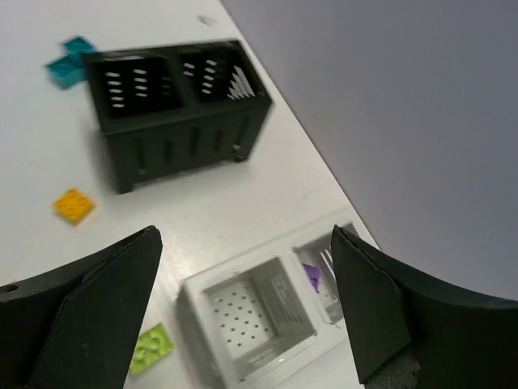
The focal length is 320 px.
Relative to the photo, should the black box @ (179, 109) be pushed down or up so it arrives at the purple lego @ (316, 273)?
Down
which direction does the purple lego @ (316, 273) need to be dragged to reach the black box @ (179, 109), right or left?
Left
Hey, can you tell me if the black box @ (179, 109) is wider than 10 inches? True or false?
False
